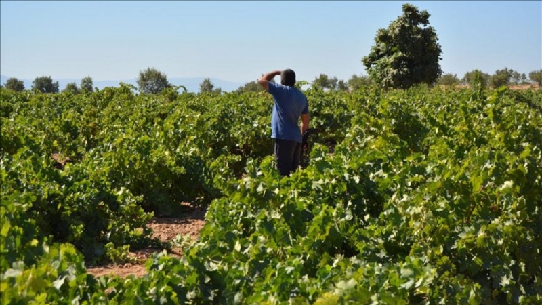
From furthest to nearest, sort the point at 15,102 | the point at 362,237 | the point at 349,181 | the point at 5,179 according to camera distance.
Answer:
the point at 15,102
the point at 5,179
the point at 349,181
the point at 362,237

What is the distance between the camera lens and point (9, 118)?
18188mm

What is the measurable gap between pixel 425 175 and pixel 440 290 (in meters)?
1.67

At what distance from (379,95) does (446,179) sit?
44.4 feet

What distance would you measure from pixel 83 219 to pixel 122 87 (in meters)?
12.3

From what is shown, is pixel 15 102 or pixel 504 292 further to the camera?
pixel 15 102

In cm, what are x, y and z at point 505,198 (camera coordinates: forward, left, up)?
(503, -170, -33)

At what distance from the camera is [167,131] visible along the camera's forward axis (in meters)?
10.1

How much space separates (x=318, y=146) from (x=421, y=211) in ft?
5.82

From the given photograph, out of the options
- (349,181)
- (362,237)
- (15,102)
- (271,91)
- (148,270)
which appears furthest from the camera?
(15,102)

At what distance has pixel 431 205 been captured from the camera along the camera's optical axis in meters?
4.66

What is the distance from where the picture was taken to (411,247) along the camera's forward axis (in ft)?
14.7

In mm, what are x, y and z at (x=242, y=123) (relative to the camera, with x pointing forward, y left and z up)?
(12062, 499, 499)

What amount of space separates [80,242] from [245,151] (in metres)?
5.76

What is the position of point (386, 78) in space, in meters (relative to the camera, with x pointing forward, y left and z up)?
(47.16, -7.83, 4.98)

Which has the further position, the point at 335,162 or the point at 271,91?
the point at 271,91

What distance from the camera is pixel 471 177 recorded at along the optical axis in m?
5.01

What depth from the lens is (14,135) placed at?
410 inches

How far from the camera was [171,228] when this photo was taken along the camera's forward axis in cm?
795

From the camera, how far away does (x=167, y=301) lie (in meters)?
3.32

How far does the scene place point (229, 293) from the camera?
11.3 feet

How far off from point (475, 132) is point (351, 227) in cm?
421
